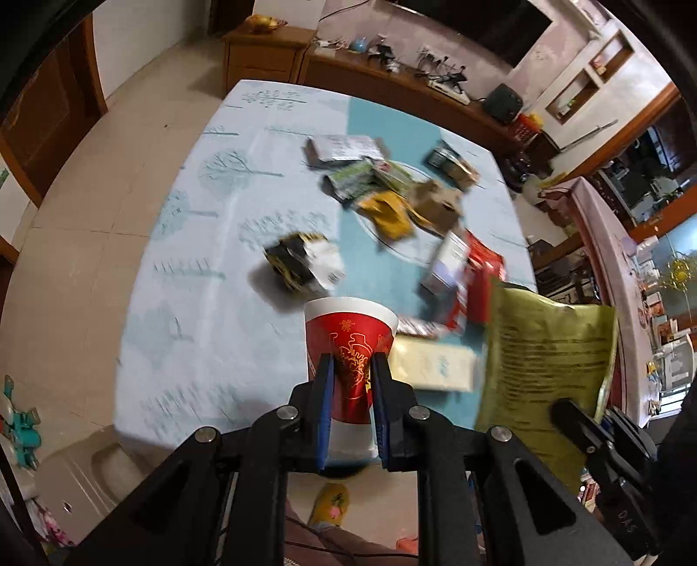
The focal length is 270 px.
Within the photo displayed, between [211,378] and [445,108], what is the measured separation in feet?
6.282

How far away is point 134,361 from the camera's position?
0.699ft

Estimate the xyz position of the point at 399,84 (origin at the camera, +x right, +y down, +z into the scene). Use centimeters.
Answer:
(31.9, -129.1, 125.2)

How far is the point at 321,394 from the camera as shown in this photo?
0.086m

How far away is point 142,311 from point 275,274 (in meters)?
0.164

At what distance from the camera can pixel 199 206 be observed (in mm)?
293

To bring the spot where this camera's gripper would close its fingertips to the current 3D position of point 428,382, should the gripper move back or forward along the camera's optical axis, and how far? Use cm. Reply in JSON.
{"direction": "forward", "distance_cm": 13.2}

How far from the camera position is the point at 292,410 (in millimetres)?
78

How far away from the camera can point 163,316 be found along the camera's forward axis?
0.240 m

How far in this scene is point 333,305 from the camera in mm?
125

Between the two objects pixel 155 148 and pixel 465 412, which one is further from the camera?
pixel 155 148

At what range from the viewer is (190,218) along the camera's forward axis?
0.284m

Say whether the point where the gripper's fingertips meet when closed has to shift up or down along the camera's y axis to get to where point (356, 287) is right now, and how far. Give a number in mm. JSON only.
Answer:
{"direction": "up", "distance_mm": 43}

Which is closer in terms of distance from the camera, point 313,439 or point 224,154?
point 313,439

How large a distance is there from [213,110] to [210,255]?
1.540 m

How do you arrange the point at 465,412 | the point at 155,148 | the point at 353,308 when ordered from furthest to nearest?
the point at 155,148 → the point at 465,412 → the point at 353,308

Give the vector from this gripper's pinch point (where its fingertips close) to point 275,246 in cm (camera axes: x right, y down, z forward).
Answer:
(-7.1, -8.3, 12.7)

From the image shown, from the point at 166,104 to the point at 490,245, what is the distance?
1.957 m

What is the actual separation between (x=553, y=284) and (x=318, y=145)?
161.8 cm

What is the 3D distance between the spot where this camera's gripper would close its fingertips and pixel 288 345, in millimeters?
158

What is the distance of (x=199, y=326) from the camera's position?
0.251 m

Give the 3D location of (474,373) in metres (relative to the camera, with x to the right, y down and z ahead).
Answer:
(0.159, 0.099, 0.300)

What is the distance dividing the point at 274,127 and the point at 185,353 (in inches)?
14.62

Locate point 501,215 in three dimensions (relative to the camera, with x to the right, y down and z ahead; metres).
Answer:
(0.321, -0.165, 0.477)

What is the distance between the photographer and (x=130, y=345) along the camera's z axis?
0.217 m

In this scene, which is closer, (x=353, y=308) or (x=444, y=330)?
(x=353, y=308)

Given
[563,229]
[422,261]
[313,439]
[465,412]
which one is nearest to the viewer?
[313,439]
